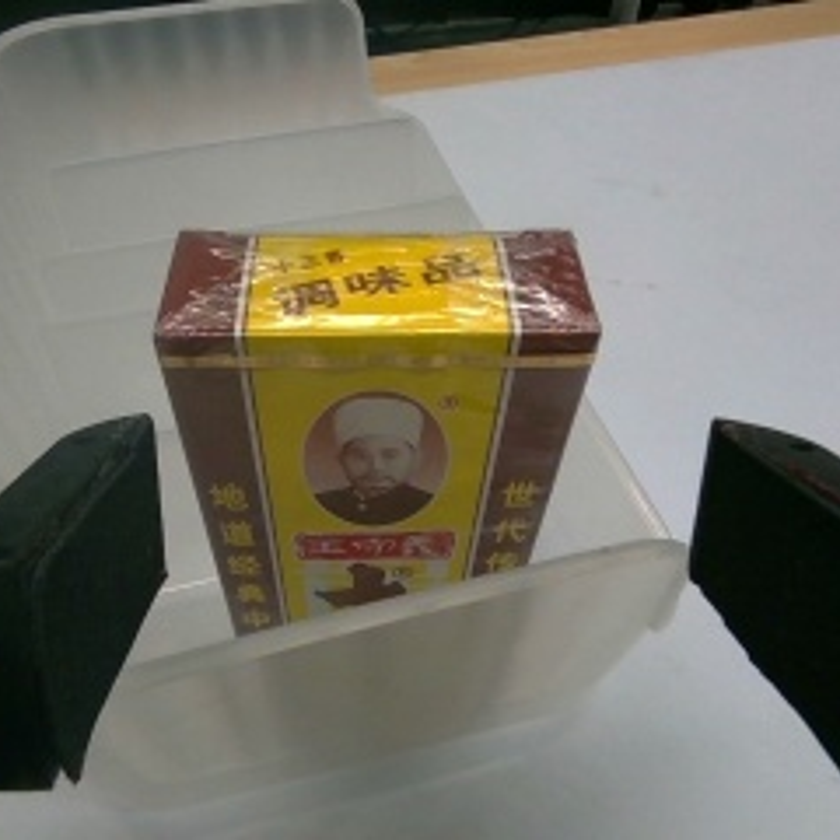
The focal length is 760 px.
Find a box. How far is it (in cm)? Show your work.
Position in the image: (376, 358)
Edges: (185, 439), (596, 340)
Span in pixels = sqrt((596 - 185)^2 + (439 - 340)^2) = 423 px
Real span: about 5.9 cm
Depth = focal length * real span / span in pixels = 760 * 5.9 / 423 = 10.6 cm
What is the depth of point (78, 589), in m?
0.075
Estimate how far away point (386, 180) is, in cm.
26.6
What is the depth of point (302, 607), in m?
0.151
